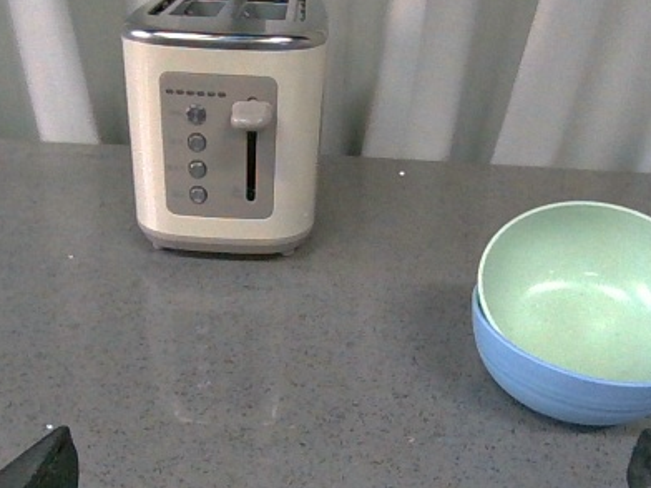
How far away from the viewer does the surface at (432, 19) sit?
I'd say 730 millimeters.
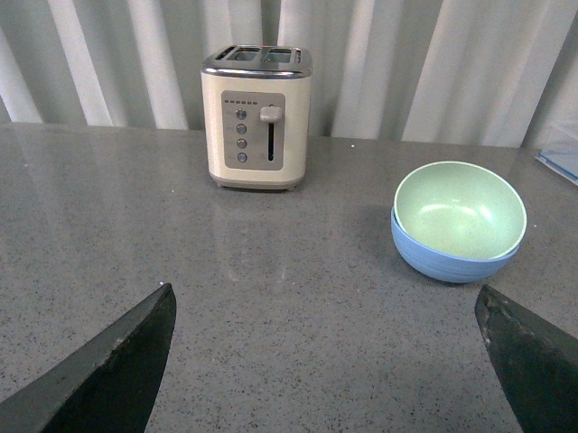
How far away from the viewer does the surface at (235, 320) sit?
I'd say 340 millimeters.
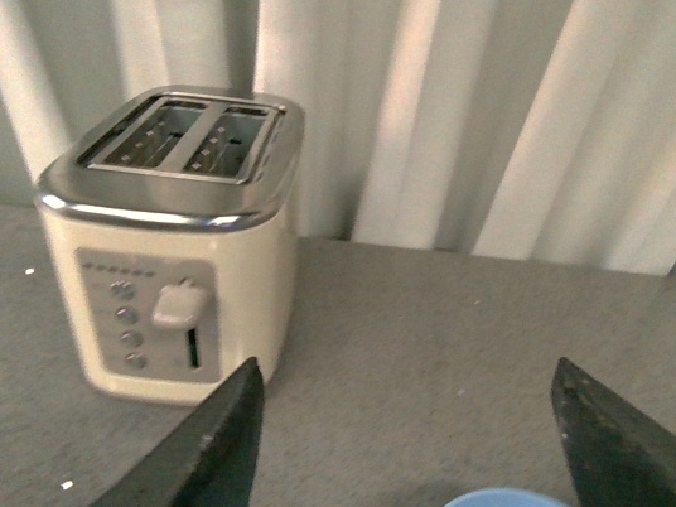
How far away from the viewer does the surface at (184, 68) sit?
I'd say 508 millimeters.
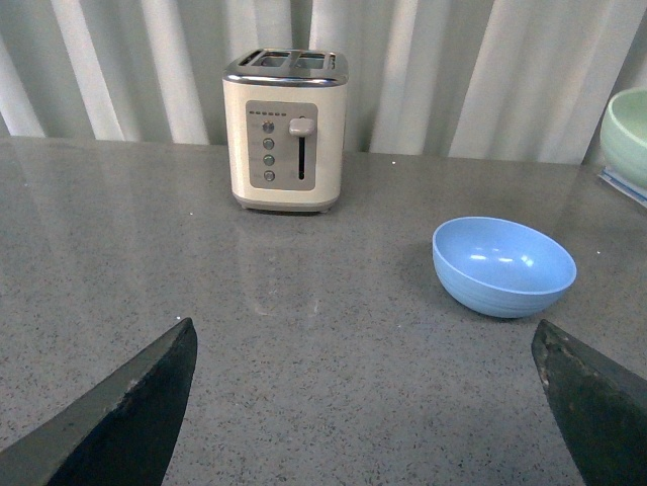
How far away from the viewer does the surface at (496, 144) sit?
I'd say 787 millimeters.
